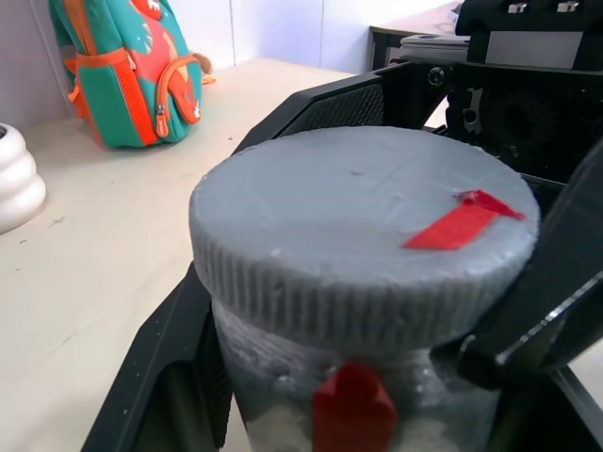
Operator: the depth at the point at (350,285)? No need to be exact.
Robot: 2 inches
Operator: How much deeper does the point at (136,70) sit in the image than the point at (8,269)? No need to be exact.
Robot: 3 inches
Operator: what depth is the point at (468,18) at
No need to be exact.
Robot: 4 inches
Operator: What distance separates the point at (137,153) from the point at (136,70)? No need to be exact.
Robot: 4 inches
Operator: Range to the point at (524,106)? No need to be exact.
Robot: 4 inches
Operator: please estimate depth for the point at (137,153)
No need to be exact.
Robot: 17 inches
